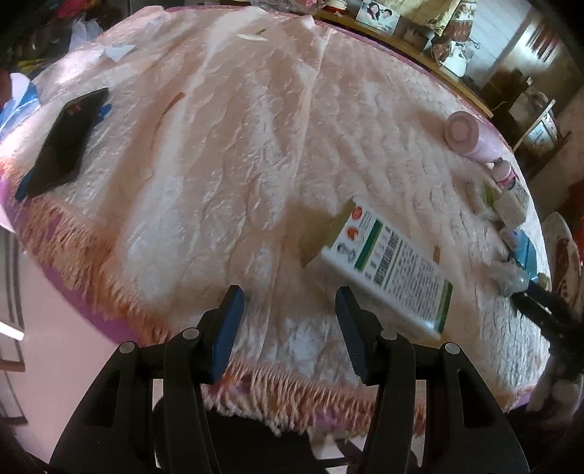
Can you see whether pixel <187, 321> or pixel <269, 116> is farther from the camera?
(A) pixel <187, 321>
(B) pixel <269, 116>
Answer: (B)
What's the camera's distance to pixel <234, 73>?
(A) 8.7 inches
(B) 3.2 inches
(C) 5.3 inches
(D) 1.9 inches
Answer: (A)
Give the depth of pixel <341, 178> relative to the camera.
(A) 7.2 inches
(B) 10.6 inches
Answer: (A)
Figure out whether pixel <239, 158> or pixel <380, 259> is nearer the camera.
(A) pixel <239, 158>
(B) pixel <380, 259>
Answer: (B)
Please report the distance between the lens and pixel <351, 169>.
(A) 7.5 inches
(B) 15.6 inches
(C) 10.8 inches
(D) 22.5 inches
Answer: (A)
